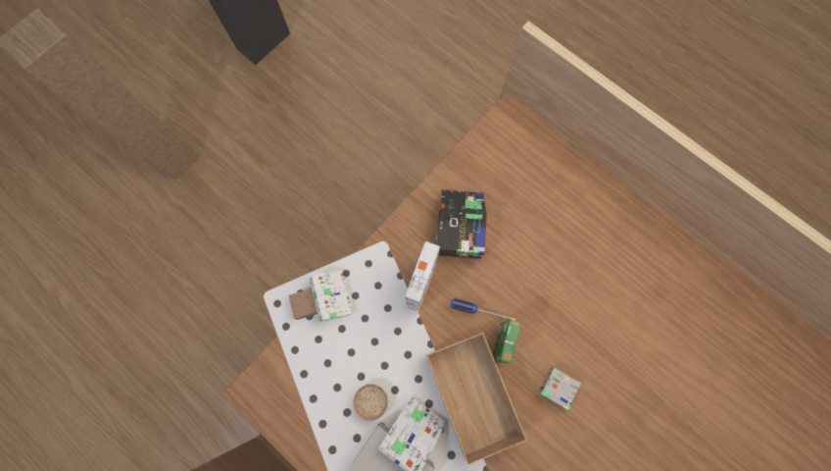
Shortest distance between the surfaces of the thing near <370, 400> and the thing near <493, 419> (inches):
4.0
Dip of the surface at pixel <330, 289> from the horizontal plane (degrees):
34
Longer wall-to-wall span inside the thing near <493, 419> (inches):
8.1
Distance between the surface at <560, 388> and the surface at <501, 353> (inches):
6.4
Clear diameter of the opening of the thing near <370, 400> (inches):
2.7
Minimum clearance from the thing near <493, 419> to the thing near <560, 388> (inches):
2.7
